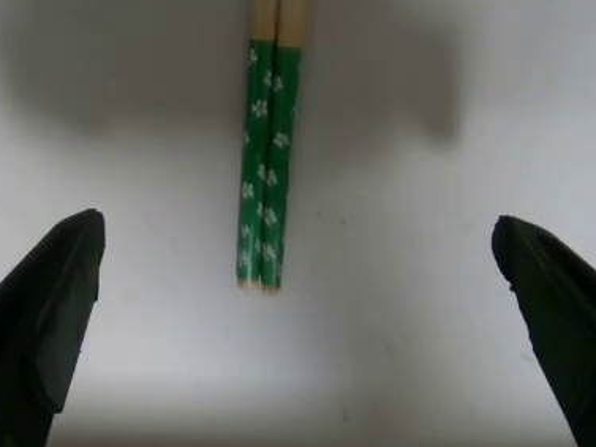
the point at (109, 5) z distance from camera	5 inches
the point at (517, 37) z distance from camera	6 inches
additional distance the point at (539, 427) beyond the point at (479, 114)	2 inches
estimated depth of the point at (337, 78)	6 inches
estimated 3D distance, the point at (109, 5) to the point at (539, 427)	8 inches
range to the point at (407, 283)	7 inches
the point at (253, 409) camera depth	8 inches
